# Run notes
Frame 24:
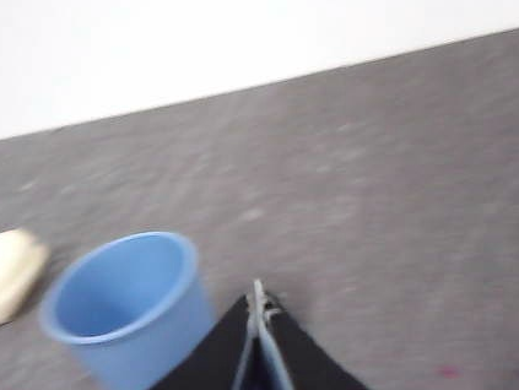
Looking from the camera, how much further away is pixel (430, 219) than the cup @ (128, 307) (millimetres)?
Looks like 90 millimeters.
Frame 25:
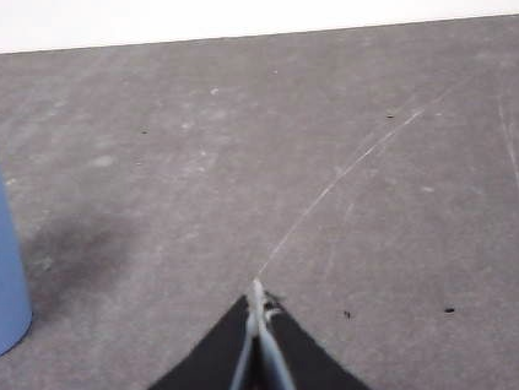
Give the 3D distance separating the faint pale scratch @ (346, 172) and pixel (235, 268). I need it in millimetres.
Close to 127 millimeters.
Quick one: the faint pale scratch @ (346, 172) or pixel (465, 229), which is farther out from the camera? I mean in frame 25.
Looks like the faint pale scratch @ (346, 172).
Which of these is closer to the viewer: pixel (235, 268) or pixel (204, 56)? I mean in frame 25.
Pixel (235, 268) is closest.
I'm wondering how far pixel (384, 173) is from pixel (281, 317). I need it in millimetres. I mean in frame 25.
roughly 303 millimeters
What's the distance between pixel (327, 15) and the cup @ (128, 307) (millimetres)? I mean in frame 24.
I get 498 millimeters.
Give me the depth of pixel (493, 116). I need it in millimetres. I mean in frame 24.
Pixel (493, 116) sits about 522 millimeters away.
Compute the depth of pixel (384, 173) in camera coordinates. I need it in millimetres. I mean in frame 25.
Estimated at 403 millimeters.
